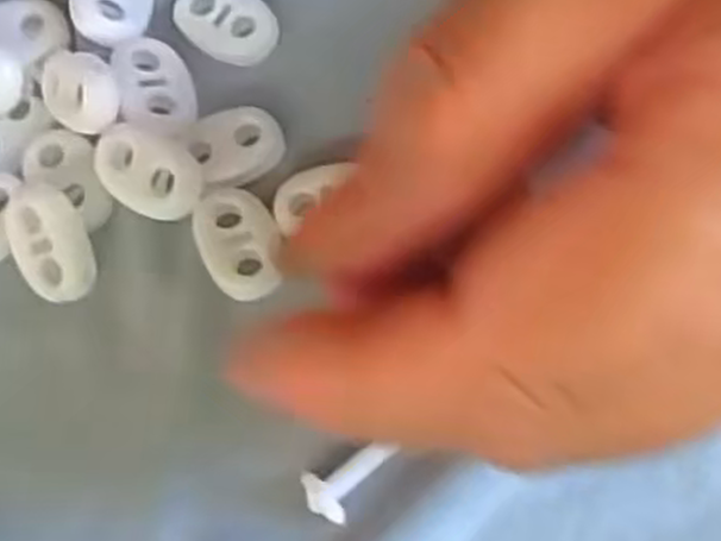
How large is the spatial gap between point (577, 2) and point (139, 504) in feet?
0.388

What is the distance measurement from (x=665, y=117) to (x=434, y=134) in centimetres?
2.9

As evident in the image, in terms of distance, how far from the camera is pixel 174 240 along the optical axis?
182mm

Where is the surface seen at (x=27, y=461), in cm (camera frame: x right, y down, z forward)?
(-6.1, 3.6, 17.6)

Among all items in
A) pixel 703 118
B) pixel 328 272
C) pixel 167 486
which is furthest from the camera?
pixel 167 486

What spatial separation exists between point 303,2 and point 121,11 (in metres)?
0.036

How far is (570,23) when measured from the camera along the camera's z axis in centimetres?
10.0

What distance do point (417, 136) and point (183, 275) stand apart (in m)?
0.087

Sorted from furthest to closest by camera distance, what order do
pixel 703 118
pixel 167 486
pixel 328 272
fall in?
1. pixel 167 486
2. pixel 328 272
3. pixel 703 118

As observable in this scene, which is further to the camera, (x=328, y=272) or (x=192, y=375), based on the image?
(x=192, y=375)

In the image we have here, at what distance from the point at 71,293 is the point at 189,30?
0.059 meters

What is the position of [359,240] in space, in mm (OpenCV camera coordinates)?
(0, -3, 109)

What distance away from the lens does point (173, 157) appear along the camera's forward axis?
17.7 cm

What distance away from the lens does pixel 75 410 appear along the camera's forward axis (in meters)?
0.178

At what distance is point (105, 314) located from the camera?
0.598 ft

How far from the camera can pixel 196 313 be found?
0.178 meters

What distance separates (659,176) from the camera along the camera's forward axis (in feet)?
0.265

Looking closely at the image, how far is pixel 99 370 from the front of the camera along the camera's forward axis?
0.180m

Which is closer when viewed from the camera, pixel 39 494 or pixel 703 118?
pixel 703 118

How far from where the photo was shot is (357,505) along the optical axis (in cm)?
16.0

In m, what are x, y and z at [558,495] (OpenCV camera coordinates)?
(0.035, 0.040, 0.155)

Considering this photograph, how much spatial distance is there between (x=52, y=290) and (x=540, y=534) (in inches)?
4.04

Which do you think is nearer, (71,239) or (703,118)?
(703,118)
